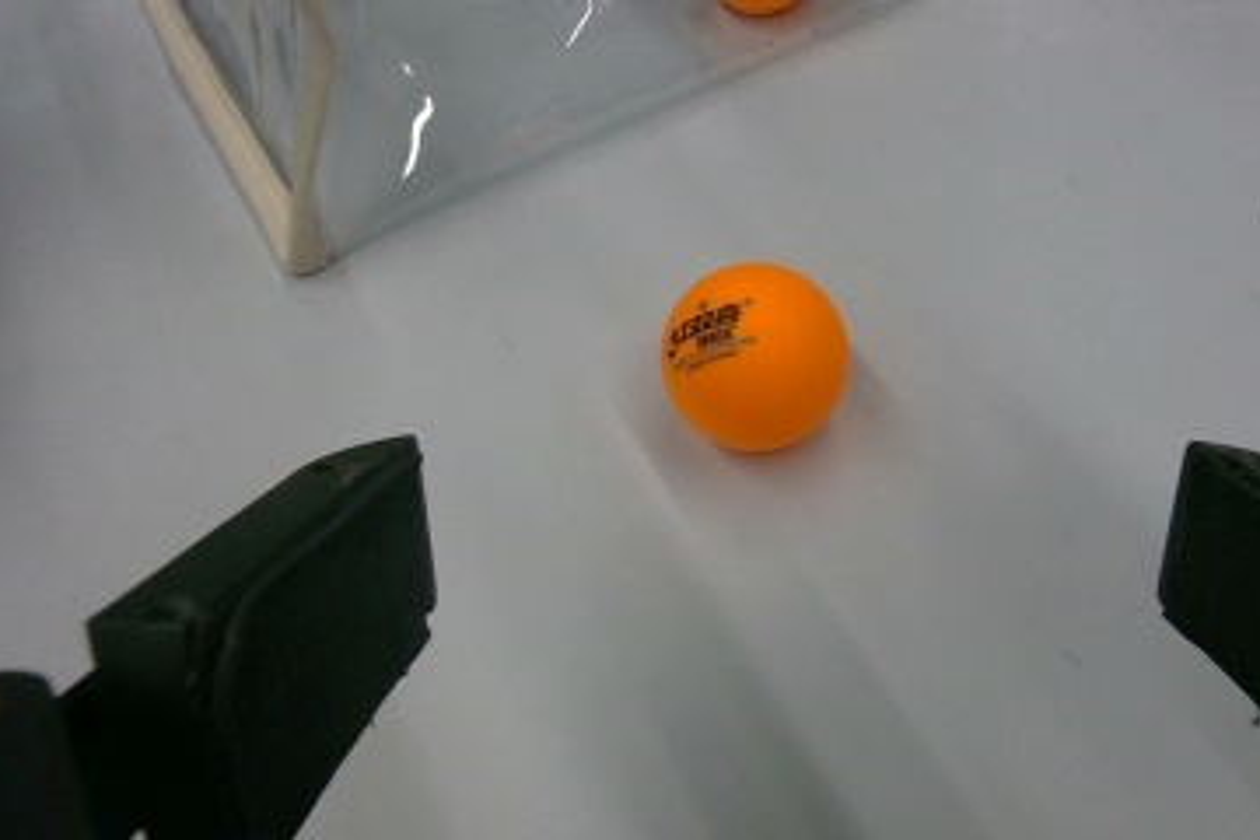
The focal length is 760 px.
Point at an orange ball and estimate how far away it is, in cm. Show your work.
Position in the image: (754, 344)
Edge pixels: (663, 357), (848, 357)
Apparent span = 848 - 663 = 185 px
Real span ≈ 3.7 cm
Depth = focal length × real span / apparent span = 760 × 3.7 / 185 = 15.2 cm
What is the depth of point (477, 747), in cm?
14.6
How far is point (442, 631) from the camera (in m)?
0.157
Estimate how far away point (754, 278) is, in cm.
15.1
